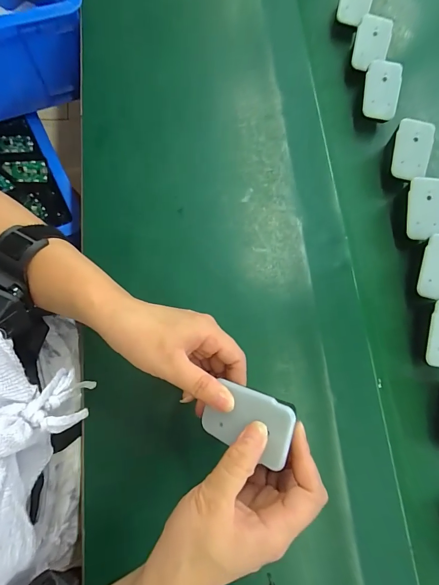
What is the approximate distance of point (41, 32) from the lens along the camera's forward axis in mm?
419

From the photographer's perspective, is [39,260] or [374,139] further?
[374,139]

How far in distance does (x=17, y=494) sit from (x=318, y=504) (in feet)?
0.614

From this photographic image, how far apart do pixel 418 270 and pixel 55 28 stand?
542 mm

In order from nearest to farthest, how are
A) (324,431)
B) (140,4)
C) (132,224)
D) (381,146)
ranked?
(324,431), (132,224), (381,146), (140,4)

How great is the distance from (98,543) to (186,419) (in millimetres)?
113

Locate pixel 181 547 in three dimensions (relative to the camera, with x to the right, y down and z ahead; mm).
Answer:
(-23, 151, 189)

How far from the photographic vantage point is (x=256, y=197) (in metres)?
0.374

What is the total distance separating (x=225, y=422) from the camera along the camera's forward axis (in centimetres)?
23.9

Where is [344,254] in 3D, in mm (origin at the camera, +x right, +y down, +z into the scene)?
(141, -43, 360)

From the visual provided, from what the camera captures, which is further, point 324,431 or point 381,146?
point 381,146

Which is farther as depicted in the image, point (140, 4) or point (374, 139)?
point (140, 4)

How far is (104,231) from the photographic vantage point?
14.35 inches

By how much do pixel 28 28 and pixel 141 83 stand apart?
0.764m

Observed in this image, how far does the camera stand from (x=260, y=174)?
0.380m

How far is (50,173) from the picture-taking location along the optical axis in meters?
0.501

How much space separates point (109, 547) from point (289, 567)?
0.537 feet

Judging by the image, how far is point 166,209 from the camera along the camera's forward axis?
368mm

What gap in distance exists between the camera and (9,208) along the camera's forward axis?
0.287 meters

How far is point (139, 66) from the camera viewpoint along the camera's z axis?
0.987 m

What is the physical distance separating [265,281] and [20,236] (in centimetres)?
23.4

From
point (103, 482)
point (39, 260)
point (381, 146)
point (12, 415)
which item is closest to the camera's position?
point (12, 415)

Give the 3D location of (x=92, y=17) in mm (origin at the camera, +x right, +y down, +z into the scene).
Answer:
(-377, -817, 949)
